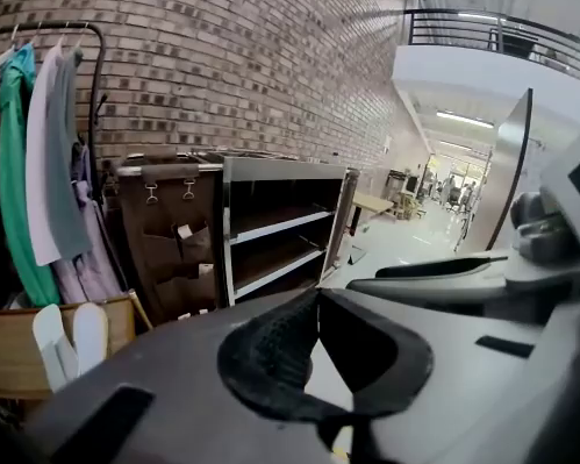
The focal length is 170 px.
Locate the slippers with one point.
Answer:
(90,336)

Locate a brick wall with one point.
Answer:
(234, 30)

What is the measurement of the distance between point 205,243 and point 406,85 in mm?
3448

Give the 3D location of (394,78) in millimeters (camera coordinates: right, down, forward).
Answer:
(1578, -2392, 1805)

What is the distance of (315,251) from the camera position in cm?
126.3

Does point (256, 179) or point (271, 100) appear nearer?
point (256, 179)

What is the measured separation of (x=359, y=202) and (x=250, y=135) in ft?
3.944

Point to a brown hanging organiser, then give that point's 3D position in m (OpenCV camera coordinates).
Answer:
(174, 238), at (-0.343, 0.027, 0.491)

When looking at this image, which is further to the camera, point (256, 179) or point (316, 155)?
point (316, 155)

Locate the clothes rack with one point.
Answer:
(30, 144)

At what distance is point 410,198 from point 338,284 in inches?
129.00

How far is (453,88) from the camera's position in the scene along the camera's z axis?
4.372ft

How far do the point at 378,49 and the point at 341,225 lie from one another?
2.384 metres

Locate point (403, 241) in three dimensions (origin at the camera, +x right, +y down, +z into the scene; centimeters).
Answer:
(199.8, 21.2, 271.8)

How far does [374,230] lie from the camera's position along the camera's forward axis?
2956mm

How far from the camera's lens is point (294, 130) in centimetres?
125.0

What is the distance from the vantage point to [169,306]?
2.022 feet

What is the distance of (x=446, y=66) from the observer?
1.198 meters

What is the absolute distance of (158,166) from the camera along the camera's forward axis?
404 mm

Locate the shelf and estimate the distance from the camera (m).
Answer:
[281, 238], 1.345 m

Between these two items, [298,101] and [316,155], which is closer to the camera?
[298,101]

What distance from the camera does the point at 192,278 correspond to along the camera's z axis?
2.072 feet
